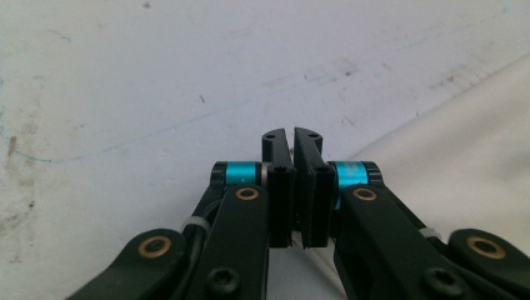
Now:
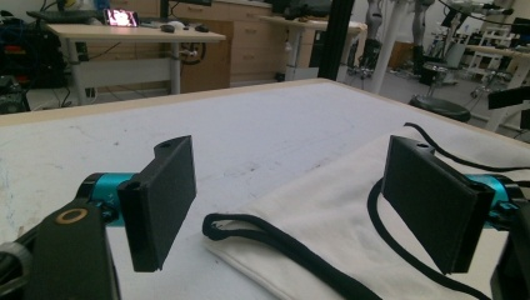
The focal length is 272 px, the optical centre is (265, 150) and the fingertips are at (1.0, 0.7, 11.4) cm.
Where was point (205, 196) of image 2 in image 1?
[276, 115]
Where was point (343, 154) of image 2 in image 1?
[490, 63]
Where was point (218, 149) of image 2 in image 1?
[295, 31]
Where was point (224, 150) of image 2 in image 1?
[304, 34]
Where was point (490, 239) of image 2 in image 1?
out of view
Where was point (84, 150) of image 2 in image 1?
[100, 12]
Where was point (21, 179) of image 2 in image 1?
[15, 53]
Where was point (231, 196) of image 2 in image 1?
[316, 119]
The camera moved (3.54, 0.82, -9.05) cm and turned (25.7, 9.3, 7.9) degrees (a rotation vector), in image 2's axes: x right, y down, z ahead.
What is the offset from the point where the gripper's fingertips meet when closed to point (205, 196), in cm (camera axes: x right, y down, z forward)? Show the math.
Match in image 1: (276, 115)
Lens distortion: small
With the camera's turn undone = (276, 115) rotated by (-25.7, -9.3, -7.9) degrees = (234, 242)
Parallax in y = 242 - 196 = 46 px
Pixels from centre = 242 - 150 = 92 px
Depth = (focal length * move down - pixels from centre * move ahead) / parallax = (272 * 0.82 - 92 * (-9.05)) / 46 = (223.04 - (-832.6)) / 46 = 1055.64 / 46 = 22.9 cm
Right of the camera = (x - centre x) * depth / focal length = (205 - 265) * 22.9 / 272 = -5.1 cm
Down from the camera = (y - centre y) * depth / focal length = (196 - 150) * 22.9 / 272 = 3.9 cm
From the fingertips = (right, down, depth) - fingertips = (-5.1, 3.9, 22.9) - (1.0, 0.7, 11.4) = (-6.1, 3.2, 11.5) cm
Is that point where the fingertips would close? no
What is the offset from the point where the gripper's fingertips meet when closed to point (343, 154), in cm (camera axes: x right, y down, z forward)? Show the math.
Match in image 1: (490, 63)
Lens distortion: small
With the camera's turn undone = (490, 63) rotated by (-25.7, -9.3, -7.9) degrees = (411, 168)
Parallax in x = 411 - 343 = 68 px
Pixels from centre = 411 - 265 = 146 px
Depth = (focal length * move right - pixels from centre * move ahead) / parallax = (272 * 3.54 - 146 * (-9.05)) / 68 = (962.88 - (-1321.3)) / 68 = 2284.18 / 68 = 33.6 cm
Right of the camera = (x - centre x) * depth / focal length = (343 - 265) * 33.6 / 272 = 9.6 cm
Down from the camera = (y - centre y) * depth / focal length = (154 - 150) * 33.6 / 272 = 0.5 cm
From the fingertips = (right, down, depth) - fingertips = (9.6, 0.5, 33.6) - (1.0, 0.7, 11.4) = (8.6, -0.2, 22.2) cm
Is that point where the fingertips would close? no
